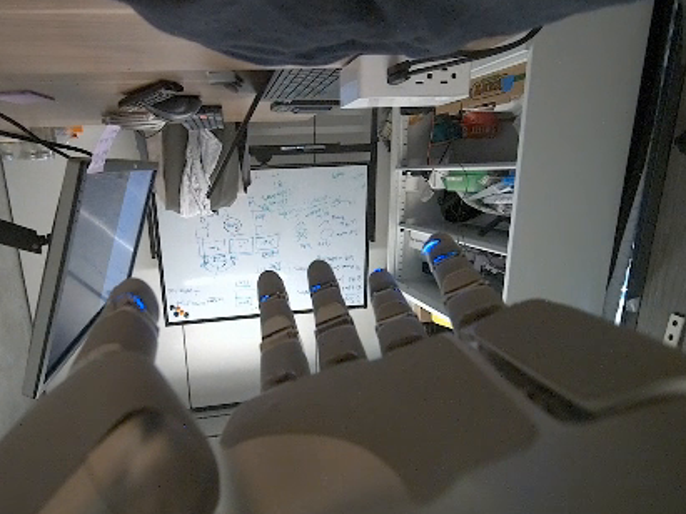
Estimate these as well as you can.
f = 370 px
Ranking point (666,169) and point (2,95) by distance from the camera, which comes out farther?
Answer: point (666,169)
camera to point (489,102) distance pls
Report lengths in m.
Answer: 1.59
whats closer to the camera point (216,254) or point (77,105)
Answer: point (77,105)
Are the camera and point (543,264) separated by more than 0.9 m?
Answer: yes
